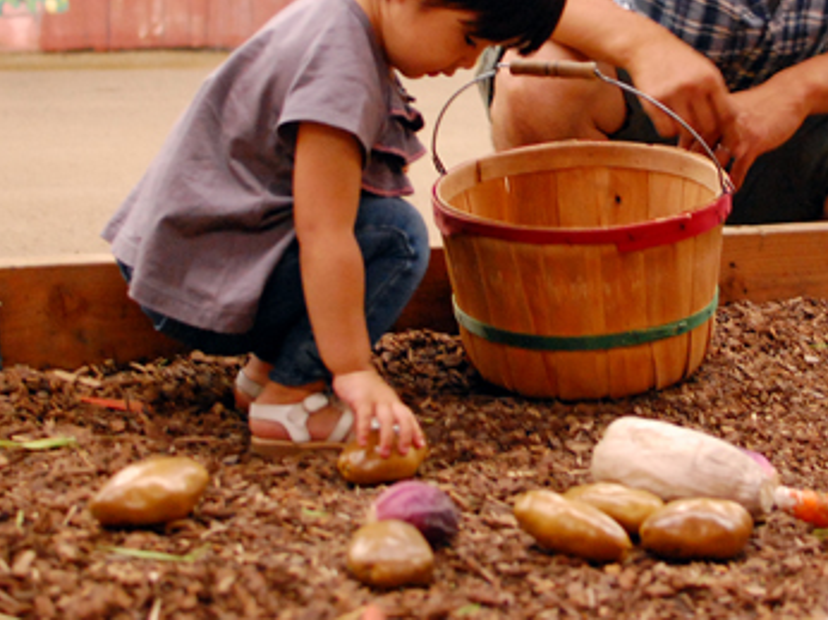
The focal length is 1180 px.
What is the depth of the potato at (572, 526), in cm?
114.6
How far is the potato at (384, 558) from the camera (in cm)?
107.9
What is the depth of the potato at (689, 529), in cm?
115.1
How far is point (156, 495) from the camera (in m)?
1.170
